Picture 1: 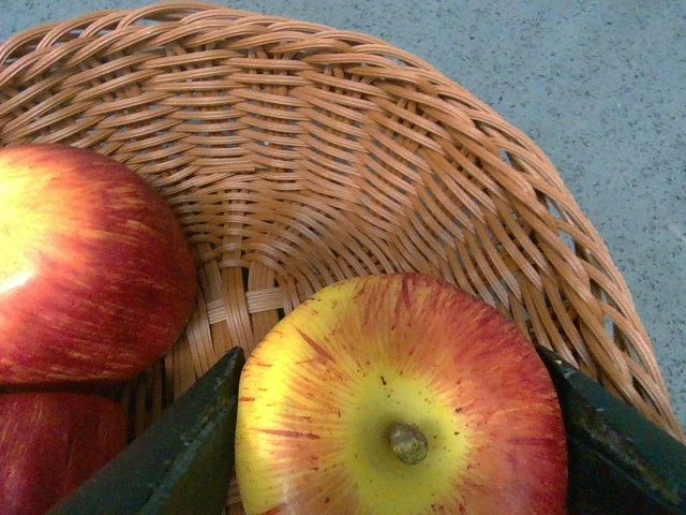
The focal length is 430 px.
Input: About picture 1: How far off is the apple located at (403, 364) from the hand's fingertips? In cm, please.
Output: ~2.5 centimeters
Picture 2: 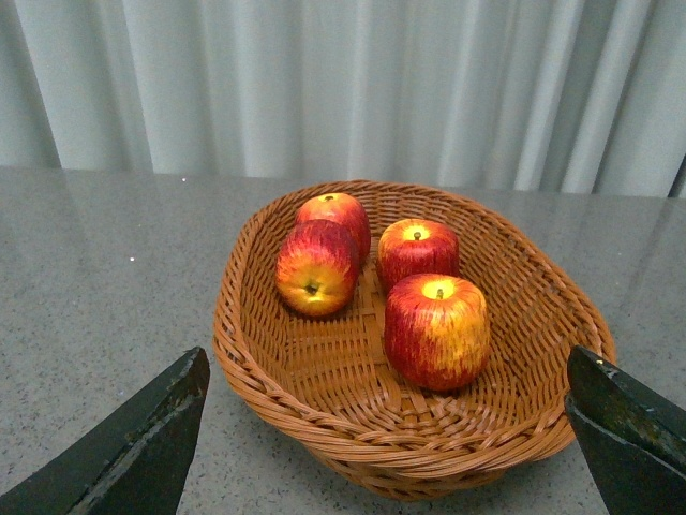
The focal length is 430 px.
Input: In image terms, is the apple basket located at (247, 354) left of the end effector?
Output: yes
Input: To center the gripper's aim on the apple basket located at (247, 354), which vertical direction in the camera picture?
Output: down
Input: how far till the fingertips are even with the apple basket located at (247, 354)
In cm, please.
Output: ~9.0 centimeters
